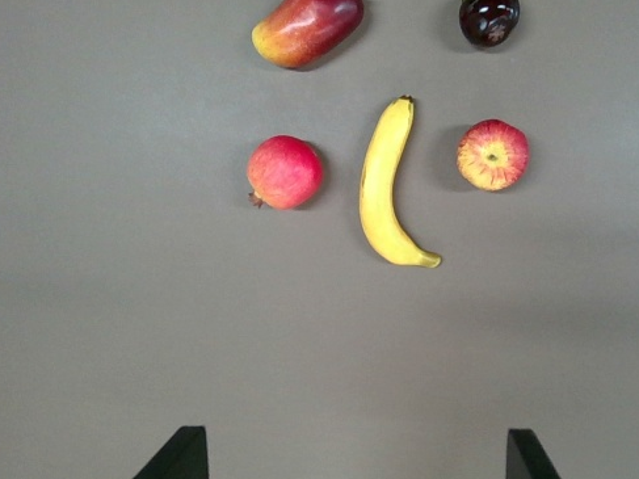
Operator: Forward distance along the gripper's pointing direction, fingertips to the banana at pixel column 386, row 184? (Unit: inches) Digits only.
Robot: 15.9
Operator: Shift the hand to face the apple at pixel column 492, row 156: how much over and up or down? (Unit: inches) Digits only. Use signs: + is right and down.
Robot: (4.5, -5.4)
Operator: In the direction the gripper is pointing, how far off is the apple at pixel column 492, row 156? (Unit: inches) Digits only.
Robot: 14.3
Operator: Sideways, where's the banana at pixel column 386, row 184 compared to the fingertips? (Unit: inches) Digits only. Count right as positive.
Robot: 0.3
